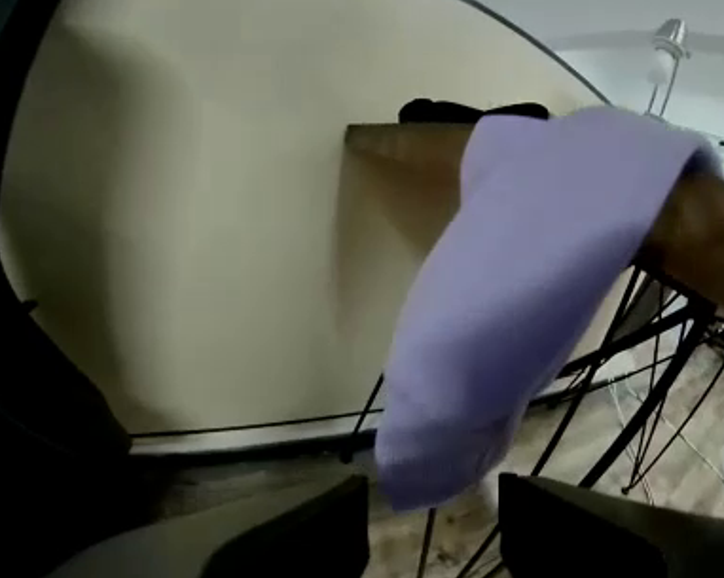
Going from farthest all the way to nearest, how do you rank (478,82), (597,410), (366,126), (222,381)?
(597,410) → (222,381) → (478,82) → (366,126)

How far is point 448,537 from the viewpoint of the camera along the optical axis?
50.2cm

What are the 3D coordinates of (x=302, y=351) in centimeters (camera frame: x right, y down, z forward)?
(-12.0, 12.0, 56.1)

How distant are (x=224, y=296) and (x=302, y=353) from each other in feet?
0.596

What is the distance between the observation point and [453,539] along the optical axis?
498 millimetres

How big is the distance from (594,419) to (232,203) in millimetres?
1440

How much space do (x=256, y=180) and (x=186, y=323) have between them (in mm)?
259

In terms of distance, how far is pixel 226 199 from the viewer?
0.414 m

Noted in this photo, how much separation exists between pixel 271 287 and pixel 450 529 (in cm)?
68.1

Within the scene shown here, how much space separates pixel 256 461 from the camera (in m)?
0.656

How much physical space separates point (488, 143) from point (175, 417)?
704 millimetres

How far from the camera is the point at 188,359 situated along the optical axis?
1.638ft

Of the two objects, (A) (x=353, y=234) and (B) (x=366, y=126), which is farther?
(A) (x=353, y=234)

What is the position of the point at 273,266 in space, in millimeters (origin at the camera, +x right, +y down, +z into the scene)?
(-142, -38, 474)

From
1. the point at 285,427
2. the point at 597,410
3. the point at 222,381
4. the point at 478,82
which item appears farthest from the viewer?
the point at 597,410

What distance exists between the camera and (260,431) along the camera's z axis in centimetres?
64.1

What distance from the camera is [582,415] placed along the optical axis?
90.6 cm

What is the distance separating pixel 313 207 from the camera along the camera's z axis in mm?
451

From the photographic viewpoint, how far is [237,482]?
60.0 centimetres

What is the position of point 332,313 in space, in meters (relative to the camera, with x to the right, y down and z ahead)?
(-0.055, 0.045, 0.541)

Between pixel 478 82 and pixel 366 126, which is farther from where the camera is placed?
pixel 478 82

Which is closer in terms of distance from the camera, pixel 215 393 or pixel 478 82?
pixel 478 82

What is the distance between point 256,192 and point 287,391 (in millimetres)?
394
